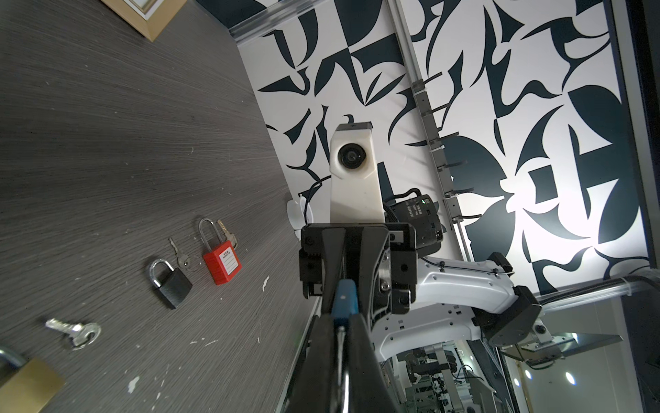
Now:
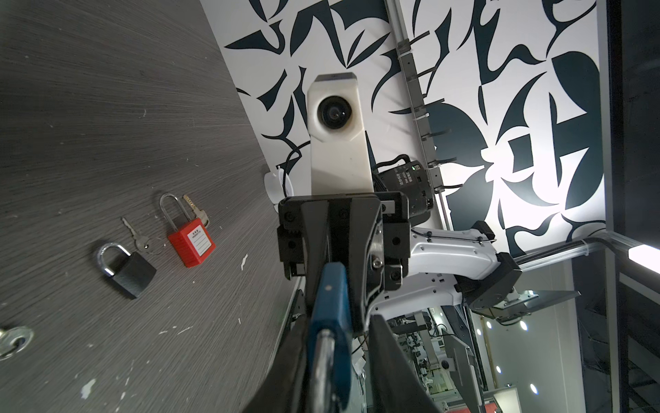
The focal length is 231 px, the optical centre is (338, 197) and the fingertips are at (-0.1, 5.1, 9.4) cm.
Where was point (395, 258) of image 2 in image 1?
[403, 283]
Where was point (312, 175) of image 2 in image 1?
[331, 206]
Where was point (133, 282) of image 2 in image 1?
[174, 294]
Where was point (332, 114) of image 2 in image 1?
[350, 157]
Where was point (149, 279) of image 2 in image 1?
[186, 293]
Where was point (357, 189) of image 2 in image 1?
[369, 219]
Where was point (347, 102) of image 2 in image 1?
[362, 148]
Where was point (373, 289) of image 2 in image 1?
[380, 308]
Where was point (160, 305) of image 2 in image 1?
[192, 317]
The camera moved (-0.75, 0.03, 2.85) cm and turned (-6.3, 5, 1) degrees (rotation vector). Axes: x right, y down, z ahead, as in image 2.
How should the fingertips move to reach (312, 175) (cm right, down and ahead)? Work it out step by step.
Same point in image 1: (331, 206)
Lens distortion: small
With the camera's turn undone = (331, 206) rotated by (6.3, -5, -1) degrees = (311, 181)
Shift in y = 181 − 175 = 6 px, too small to triangulate
Depth by eye ≈ 16.8 cm
Right of the camera = (x − centre x) × depth / focal length = (312 − 338) × 16.8 / 231 = -1.9 cm
Down from the camera = (y − centre y) × depth / focal length = (175 − 197) × 16.8 / 231 = -1.6 cm
From the fingertips = (right, down, depth) − fingertips = (-1.9, -1.6, 16.8) − (-0.1, 5.1, 9.4) = (-1.8, -6.7, 7.4) cm
Is that point where the fingertips would close? no
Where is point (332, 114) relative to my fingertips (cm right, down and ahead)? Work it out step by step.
Same point in image 1: (350, 157)
Lens distortion: small, but non-square pixels can throw off triangulation
Depth by eye ≈ 14.9 cm
Right of the camera ≈ -0.4 cm
Down from the camera ≈ -5.0 cm
From the fingertips = (right, down, depth) − fingertips = (-0.4, -5.0, 14.9) − (-0.1, 5.1, 9.4) = (-0.3, -10.1, 5.5) cm
Is that point where the fingertips would close? no
